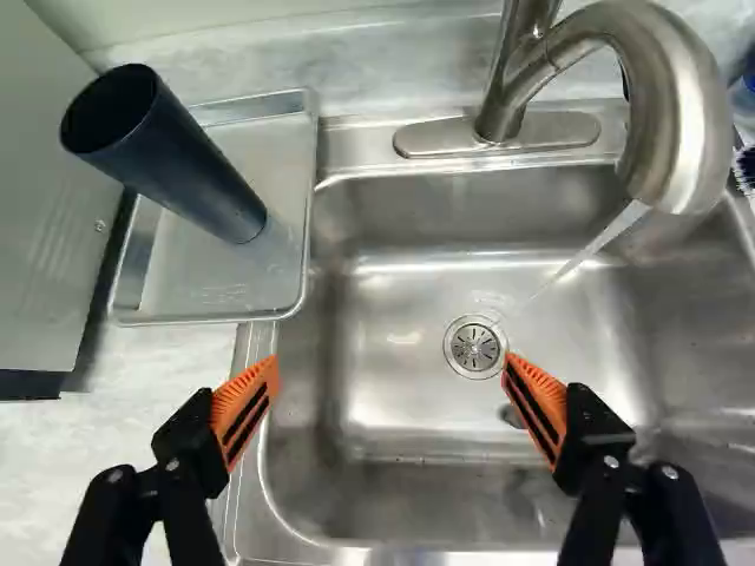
Determine whether the dark blue cup at (177,160) is wider than 0.043 metres. Answer: yep
Out of the steel sink at (391,443) and the faucet at (676,107), which is closer in? Answer: faucet
What is the distance between the camera and the metal tray at (223,303) in metres? Number only. Answer: 0.330
